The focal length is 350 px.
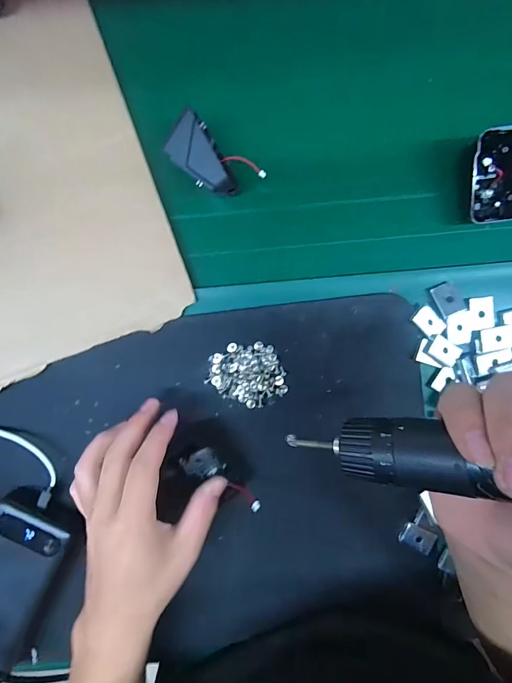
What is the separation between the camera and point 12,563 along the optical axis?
30.0 centimetres

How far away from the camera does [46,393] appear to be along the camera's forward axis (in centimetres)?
31.2

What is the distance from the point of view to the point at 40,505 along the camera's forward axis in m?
0.303

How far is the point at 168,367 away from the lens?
0.308 m

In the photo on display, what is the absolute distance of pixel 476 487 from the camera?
5.87 inches

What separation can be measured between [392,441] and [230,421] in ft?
0.553

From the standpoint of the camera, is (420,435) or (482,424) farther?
(420,435)

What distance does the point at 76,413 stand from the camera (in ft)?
1.035

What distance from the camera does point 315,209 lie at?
0.324 metres

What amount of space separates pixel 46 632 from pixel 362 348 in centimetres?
40.6

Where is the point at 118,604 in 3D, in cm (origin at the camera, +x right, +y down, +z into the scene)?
(-9.3, 17.8, 23.8)

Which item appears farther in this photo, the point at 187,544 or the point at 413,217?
the point at 413,217

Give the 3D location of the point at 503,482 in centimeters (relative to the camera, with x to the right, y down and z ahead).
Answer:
(9.3, 5.3, 13.3)

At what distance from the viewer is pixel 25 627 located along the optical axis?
308 mm

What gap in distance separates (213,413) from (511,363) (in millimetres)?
264

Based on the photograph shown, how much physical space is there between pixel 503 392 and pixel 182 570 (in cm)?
23.8

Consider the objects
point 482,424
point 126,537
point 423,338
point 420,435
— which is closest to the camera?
point 482,424

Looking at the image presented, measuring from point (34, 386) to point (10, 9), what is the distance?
1.046 ft

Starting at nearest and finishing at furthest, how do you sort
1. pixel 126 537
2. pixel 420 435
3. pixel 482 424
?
pixel 482 424 → pixel 420 435 → pixel 126 537

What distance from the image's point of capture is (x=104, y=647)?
24.0cm

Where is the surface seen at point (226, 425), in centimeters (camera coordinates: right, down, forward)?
(-2.7, 7.5, 31.4)

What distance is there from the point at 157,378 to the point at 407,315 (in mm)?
224
